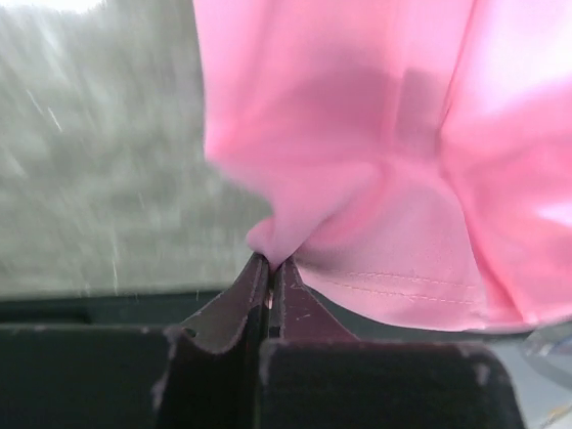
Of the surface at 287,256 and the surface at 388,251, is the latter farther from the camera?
yes
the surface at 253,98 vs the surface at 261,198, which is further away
the surface at 261,198
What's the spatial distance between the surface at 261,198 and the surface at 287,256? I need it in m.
0.103 meters
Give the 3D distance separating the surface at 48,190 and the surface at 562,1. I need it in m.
0.273 meters
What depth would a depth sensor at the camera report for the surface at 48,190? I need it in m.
0.209 meters
